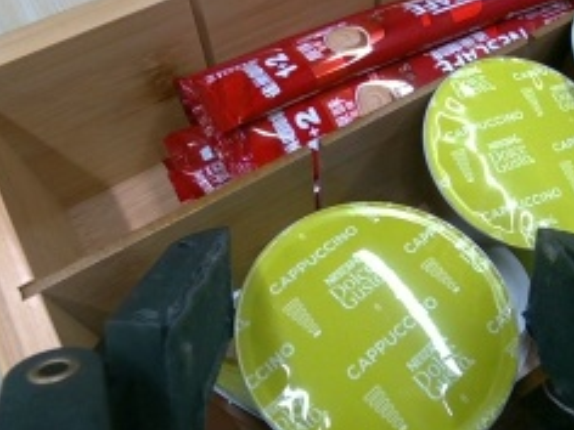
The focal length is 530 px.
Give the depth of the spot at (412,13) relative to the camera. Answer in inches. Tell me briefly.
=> Estimated at 6.7 inches.
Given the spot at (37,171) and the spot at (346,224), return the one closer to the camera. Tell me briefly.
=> The spot at (346,224) is nearer the lens.
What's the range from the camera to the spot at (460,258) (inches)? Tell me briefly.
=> Somewhere near 3.4 inches.
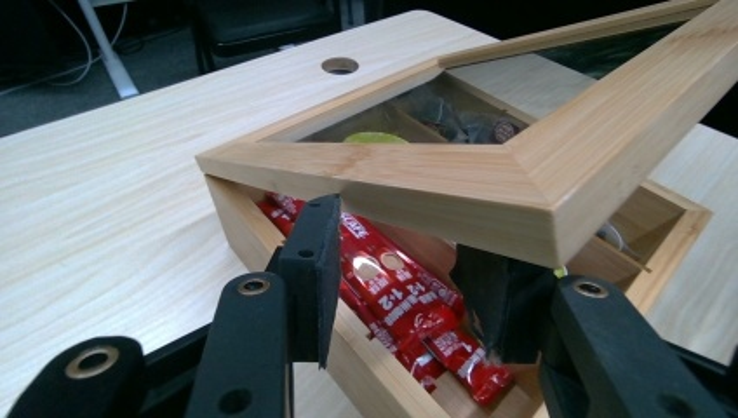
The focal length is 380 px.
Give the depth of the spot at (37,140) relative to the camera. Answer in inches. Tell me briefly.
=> Estimated at 14.7 inches.
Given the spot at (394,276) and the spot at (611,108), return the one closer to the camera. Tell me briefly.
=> The spot at (611,108) is nearer the lens.
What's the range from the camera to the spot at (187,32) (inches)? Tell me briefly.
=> Somewhere near 79.2 inches.
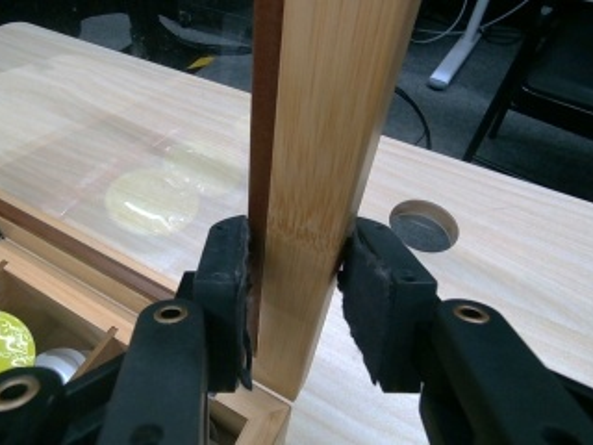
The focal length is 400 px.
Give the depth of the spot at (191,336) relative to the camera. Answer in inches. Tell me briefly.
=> Estimated at 2.4 inches.
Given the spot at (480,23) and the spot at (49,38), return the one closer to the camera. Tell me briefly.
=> The spot at (49,38) is nearer the lens.
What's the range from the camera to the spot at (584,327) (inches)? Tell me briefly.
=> Somewhere near 10.4 inches.
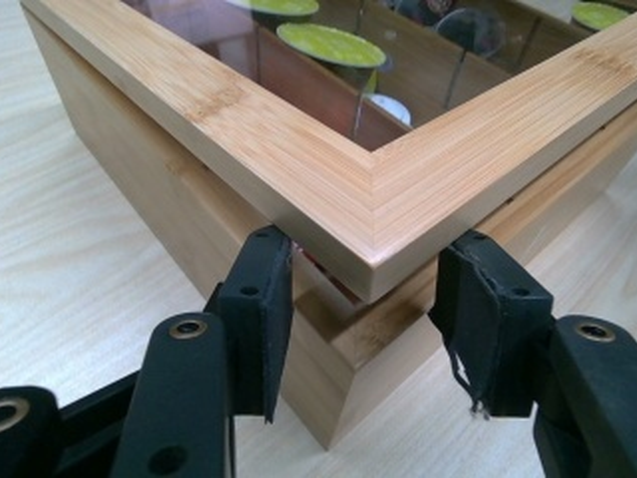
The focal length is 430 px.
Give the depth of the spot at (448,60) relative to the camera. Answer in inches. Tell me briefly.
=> Estimated at 8.3 inches.
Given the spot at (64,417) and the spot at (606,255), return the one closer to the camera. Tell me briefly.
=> The spot at (64,417) is nearer the lens.
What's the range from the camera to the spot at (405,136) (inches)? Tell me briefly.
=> Somewhere near 3.8 inches.
